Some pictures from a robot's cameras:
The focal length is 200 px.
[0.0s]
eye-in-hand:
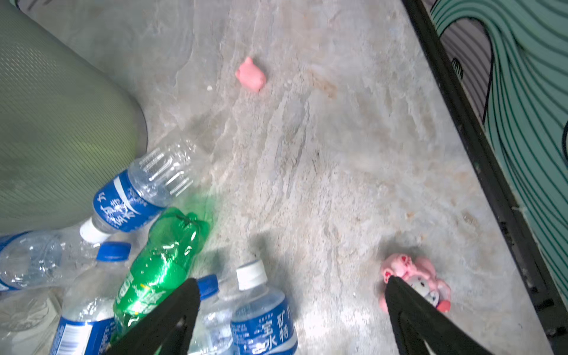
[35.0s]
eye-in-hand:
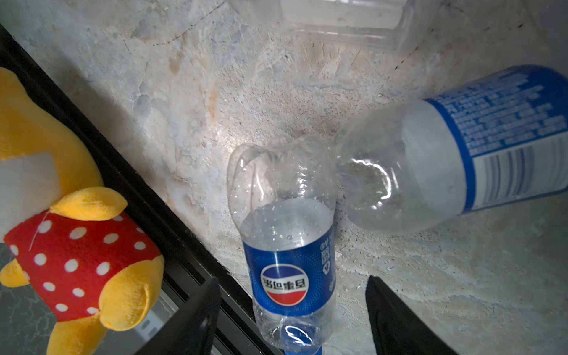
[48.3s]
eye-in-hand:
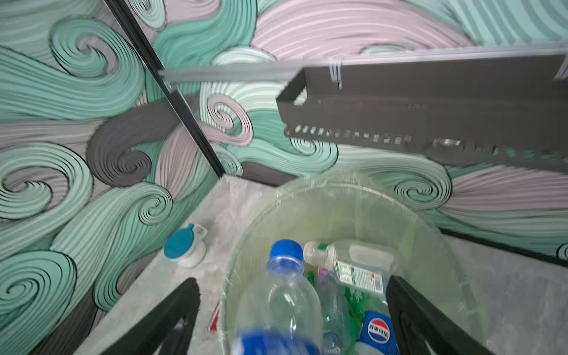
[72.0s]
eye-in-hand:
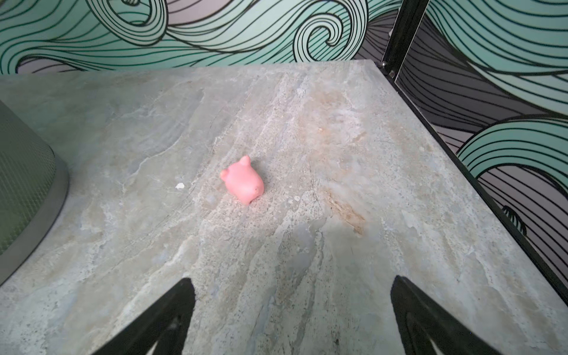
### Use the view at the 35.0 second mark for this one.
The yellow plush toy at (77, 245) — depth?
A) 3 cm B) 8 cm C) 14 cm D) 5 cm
C) 14 cm

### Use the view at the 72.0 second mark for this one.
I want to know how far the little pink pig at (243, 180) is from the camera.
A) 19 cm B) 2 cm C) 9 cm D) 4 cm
A) 19 cm

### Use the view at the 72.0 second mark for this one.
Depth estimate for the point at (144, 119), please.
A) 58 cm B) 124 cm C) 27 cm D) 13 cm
C) 27 cm

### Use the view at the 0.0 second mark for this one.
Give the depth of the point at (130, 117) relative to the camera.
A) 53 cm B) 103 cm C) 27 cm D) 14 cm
C) 27 cm

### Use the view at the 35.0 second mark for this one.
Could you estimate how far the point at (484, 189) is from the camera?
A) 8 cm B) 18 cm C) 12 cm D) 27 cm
A) 8 cm

